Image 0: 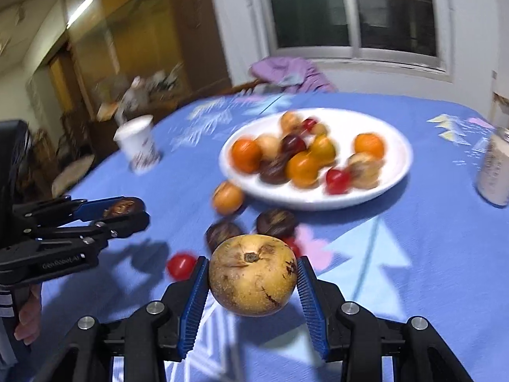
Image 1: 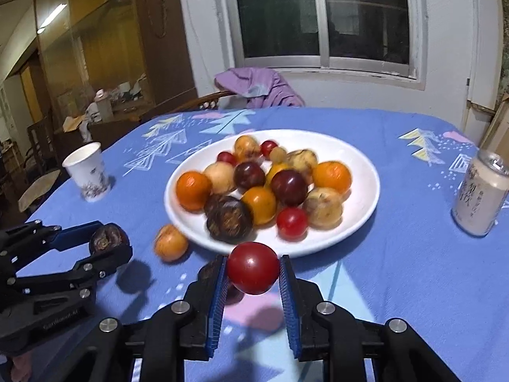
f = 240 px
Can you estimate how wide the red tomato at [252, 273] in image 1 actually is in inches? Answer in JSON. {"answer_in": 1.1}
